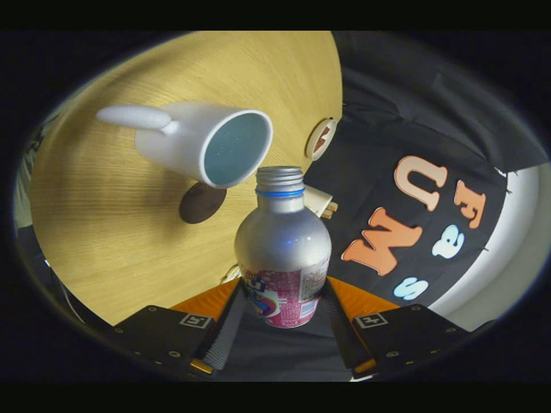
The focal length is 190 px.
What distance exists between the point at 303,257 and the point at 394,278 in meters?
0.847

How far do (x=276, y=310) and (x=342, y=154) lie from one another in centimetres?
73.0

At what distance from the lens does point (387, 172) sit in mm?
667

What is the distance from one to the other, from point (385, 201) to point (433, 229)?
0.306 meters

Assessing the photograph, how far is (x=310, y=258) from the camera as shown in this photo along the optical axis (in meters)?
0.104

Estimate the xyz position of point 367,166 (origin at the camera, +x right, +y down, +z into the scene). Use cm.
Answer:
(38.4, -19.6, 68.8)

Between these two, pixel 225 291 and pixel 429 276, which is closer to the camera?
pixel 225 291

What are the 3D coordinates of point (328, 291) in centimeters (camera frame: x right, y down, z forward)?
(4.0, 7.4, 12.3)

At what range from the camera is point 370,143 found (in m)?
0.688

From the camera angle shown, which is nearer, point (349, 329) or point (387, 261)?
point (349, 329)

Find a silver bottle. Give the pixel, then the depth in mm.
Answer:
(281,241), 102 mm

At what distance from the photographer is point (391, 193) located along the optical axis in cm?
67.1

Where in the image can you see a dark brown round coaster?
(202,203)

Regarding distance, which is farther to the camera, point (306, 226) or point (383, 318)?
point (306, 226)

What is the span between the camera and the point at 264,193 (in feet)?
0.350

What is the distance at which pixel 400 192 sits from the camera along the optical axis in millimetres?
659

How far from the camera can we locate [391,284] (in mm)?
664

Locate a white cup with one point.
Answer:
(183, 140)

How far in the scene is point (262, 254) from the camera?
10.3cm

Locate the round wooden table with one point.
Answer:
[102, 241]

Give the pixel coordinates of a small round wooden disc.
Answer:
(321, 140)

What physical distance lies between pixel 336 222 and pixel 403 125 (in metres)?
0.666
